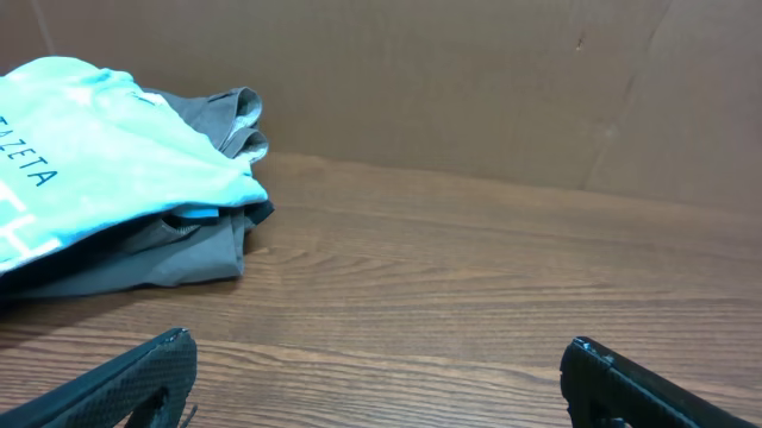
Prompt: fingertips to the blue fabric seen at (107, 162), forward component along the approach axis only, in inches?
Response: 7.7 in

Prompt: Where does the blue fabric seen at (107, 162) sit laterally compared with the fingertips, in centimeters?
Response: Left by 20.0 cm

